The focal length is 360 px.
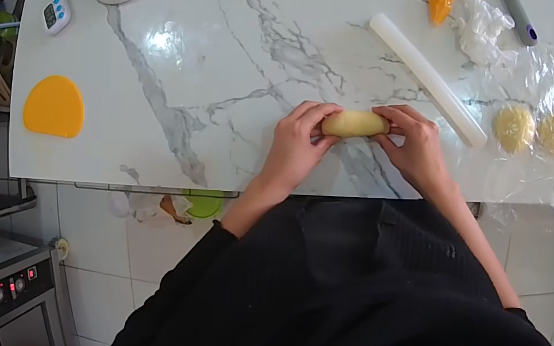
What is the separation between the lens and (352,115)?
1.417 ft

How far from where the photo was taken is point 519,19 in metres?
0.403

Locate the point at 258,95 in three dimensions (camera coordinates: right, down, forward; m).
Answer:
(-0.025, -0.104, 0.474)

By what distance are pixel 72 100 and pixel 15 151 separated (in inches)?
7.02

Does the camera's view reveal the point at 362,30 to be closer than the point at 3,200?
Yes

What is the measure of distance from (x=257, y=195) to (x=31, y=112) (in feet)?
1.482

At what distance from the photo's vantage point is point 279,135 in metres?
0.414

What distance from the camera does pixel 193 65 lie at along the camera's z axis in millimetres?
484

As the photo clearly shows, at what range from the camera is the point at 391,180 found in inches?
18.19

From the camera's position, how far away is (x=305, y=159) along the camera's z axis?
41.6 cm

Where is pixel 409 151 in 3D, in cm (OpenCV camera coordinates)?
(15.5, -2.6, 39.8)

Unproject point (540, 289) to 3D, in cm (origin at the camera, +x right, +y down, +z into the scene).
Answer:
(119.7, 53.0, 122.8)

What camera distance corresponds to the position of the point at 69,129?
1.690 ft

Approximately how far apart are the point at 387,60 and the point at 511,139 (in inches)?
7.96

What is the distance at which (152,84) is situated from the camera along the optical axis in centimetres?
49.5

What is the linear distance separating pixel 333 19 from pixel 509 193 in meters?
0.344

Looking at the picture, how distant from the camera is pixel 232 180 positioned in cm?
49.0

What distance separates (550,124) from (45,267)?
5.640ft

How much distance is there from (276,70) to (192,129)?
0.143 m
